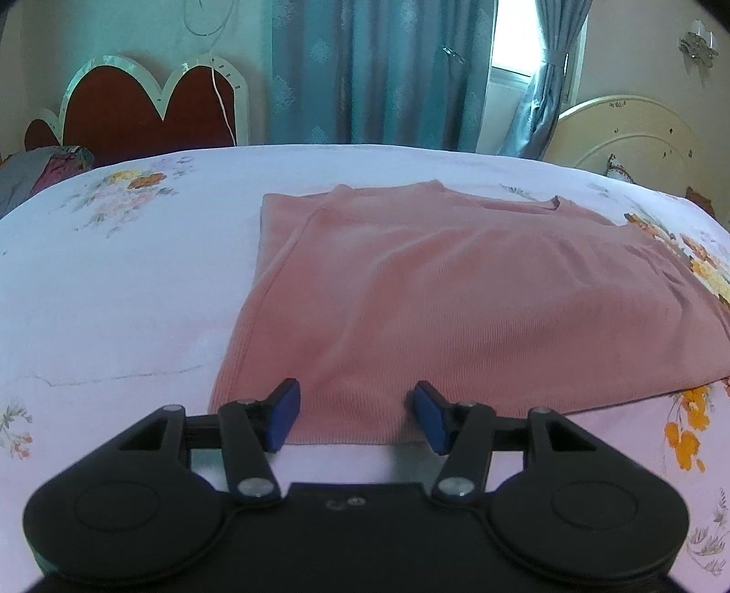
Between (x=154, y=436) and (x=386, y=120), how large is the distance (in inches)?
53.58

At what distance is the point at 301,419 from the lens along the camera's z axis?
0.144 meters

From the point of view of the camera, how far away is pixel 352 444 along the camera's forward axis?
140mm

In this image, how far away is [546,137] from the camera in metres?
1.160

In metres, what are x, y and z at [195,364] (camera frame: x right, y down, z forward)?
(-0.087, 0.032, 0.163)

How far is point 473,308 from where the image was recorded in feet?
0.651

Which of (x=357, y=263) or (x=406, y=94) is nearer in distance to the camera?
(x=357, y=263)

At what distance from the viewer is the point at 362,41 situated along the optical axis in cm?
97.0

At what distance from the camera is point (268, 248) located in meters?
0.254

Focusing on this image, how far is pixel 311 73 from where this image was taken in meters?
1.039

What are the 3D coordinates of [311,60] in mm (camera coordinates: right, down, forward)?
(-176, -898, 1007)

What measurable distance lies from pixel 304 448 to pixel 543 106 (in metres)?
1.531

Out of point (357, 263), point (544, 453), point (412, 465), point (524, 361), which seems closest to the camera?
point (544, 453)

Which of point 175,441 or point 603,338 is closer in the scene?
point 175,441

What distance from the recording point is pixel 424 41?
0.974 meters

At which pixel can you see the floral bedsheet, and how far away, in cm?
(114, 283), 20.9 cm

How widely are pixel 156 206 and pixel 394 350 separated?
1.031ft

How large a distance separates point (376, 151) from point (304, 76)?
0.841 metres
